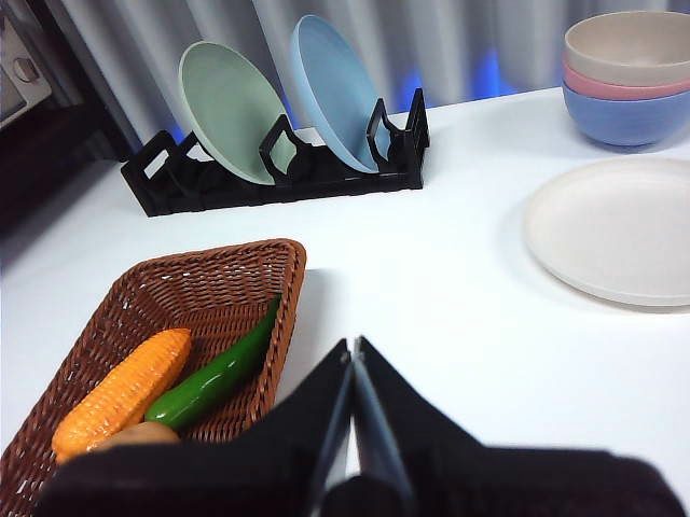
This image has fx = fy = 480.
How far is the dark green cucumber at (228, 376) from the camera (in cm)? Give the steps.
True span ≈ 3.0 cm
Opposite edges: (213, 358), (238, 387)
Apparent span = √((238 − 213)² + (387 − 358)²) = 38 px
Depth = focal length × true span / apparent span = 480 × 3.0 / 38 = 37.9 cm
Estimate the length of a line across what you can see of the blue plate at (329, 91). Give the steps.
True span ≈ 19.4 cm
Opposite edges: (297, 21), (379, 173)
Apparent span = √((379 − 297)² + (173 − 21)²) = 173 px
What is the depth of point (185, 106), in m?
0.554
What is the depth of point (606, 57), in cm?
57.0
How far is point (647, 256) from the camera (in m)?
0.420
